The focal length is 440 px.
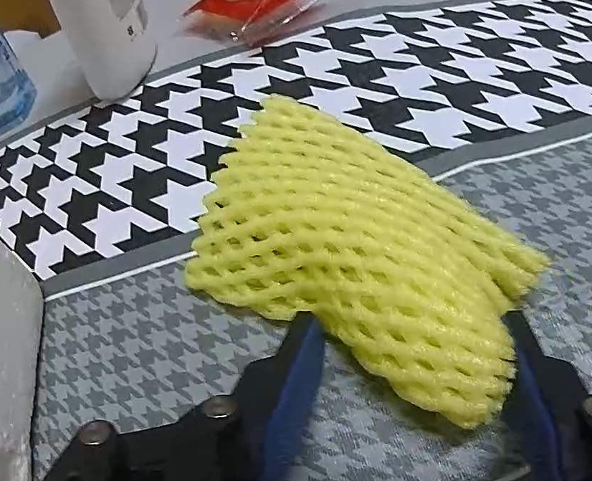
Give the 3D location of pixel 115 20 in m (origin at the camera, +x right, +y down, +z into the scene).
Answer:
(-0.102, -0.110, 0.199)

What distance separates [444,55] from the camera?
0.643ft

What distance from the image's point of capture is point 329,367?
0.126m

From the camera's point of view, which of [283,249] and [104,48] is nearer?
[283,249]

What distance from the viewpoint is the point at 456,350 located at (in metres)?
0.099

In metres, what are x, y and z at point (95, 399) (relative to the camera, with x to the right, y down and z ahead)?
(-0.072, 0.054, 0.135)

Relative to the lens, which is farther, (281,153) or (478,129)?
(478,129)

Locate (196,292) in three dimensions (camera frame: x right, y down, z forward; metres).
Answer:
(-0.035, 0.018, 0.150)

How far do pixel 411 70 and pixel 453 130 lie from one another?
1.83 inches

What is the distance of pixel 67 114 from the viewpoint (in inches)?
9.38

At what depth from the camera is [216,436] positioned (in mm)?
77

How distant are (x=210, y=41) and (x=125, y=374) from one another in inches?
7.68

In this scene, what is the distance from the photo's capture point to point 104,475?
0.221 ft

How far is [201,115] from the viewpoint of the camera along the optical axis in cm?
20.4

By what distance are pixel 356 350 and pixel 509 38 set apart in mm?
187

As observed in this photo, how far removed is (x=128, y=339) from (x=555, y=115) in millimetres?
192

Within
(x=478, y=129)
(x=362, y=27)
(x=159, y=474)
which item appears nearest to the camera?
(x=159, y=474)

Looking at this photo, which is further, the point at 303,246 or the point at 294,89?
the point at 294,89

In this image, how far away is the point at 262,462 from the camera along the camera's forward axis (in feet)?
0.240

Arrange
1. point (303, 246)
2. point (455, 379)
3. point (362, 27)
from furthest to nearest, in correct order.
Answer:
1. point (362, 27)
2. point (303, 246)
3. point (455, 379)

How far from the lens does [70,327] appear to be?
0.503ft

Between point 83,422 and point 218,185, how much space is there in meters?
0.096

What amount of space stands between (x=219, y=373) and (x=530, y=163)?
135mm
